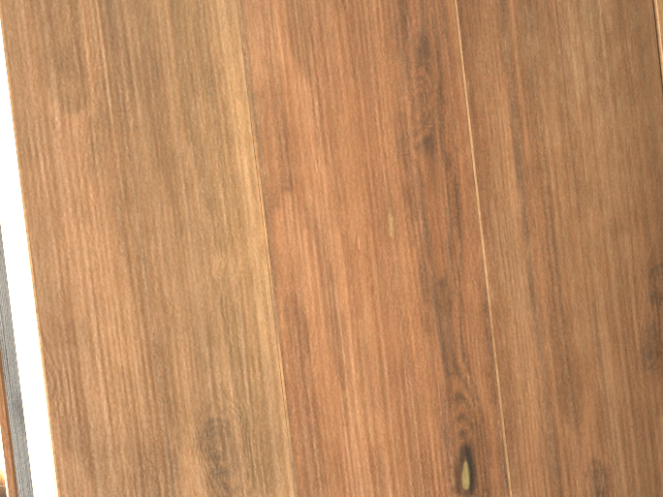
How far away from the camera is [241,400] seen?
1.13 meters

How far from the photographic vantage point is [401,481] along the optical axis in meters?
1.16

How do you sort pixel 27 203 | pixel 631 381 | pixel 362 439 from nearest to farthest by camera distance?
pixel 27 203 → pixel 362 439 → pixel 631 381

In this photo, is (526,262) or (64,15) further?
(526,262)

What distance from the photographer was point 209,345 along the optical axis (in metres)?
1.12

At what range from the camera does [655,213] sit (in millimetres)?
1250

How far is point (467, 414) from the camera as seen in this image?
3.89ft

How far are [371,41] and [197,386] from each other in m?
0.52

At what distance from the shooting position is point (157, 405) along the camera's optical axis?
3.63 ft

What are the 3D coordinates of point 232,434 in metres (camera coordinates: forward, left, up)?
(1.12, 0.13, -0.24)

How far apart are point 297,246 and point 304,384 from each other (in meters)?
0.18

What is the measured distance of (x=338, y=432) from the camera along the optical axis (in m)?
1.15

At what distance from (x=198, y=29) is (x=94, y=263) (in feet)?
1.09

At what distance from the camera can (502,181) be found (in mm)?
1206

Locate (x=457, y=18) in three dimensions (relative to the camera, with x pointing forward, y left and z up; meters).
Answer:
(1.20, -0.18, 0.32)

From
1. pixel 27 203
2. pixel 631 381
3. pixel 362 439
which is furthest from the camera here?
pixel 631 381

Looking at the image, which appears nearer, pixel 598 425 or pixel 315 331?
pixel 315 331

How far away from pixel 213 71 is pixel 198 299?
30 centimetres

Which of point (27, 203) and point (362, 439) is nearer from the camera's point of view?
point (27, 203)

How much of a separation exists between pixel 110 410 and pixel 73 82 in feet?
1.38

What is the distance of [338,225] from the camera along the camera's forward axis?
1.16 metres

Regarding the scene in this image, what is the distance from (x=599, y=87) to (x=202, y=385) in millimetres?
698

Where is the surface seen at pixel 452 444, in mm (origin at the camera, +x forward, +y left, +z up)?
(1178, -167, -270)
